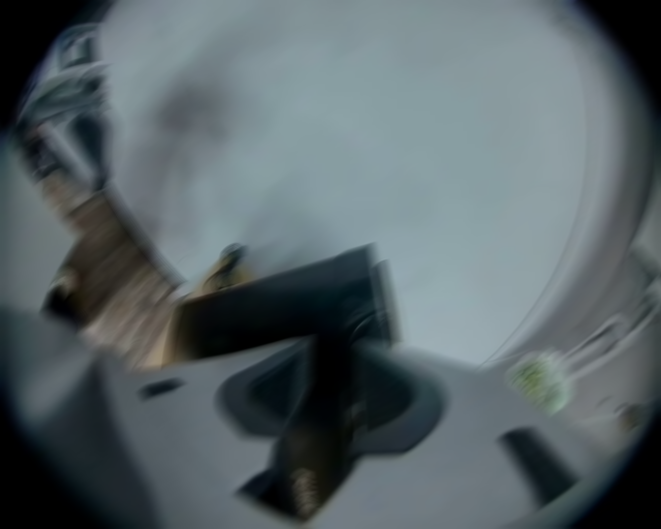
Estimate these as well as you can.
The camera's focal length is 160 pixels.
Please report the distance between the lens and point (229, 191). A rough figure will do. 15 inches.
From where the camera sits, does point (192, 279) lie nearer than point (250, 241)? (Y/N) N.
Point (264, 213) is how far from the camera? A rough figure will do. Its depth is about 16 inches.
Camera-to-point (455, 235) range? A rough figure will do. Roughly 15 inches from the viewpoint.
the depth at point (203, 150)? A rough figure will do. Roughly 12 inches from the viewpoint.
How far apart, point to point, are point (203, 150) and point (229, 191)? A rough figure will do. Somewhere around 6 inches.
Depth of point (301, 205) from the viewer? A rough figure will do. Somewhere near 15 inches.
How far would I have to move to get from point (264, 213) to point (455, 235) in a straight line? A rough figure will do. Somewhere around 22 inches.
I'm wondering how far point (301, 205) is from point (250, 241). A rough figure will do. Roughly 9 inches in a straight line.
